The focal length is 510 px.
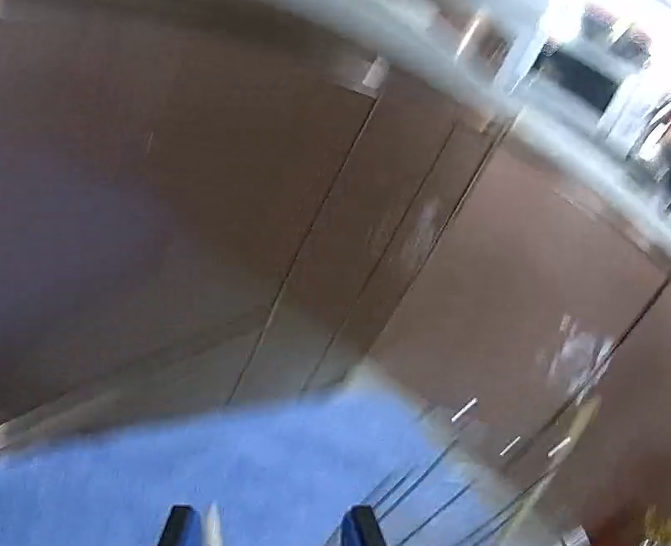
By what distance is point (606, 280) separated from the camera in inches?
37.12

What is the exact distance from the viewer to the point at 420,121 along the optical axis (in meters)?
0.62

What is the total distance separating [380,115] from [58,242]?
1.185ft

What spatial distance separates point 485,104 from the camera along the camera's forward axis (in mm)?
771

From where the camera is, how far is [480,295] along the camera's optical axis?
3.564 feet

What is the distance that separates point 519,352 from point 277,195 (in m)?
0.79

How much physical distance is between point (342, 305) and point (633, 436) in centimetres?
71.6

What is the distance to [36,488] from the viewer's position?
0.814 ft

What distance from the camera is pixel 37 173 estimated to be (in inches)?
9.19

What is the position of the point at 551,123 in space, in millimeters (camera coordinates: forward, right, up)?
(1423, 662, 484)

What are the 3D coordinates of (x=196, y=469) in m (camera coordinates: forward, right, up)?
(0.322, -0.095, -0.134)

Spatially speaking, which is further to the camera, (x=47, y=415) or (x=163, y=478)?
(x=47, y=415)

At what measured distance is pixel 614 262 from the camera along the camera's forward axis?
3.048ft

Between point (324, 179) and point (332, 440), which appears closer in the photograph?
point (332, 440)

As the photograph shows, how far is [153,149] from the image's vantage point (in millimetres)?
299

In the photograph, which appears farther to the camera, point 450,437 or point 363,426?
point 450,437

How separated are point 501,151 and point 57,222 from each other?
0.93 meters

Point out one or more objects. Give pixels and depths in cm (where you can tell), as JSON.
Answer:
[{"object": "cabinets", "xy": [31, 226], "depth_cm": 24.8}, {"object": "window", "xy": [629, 19]}]
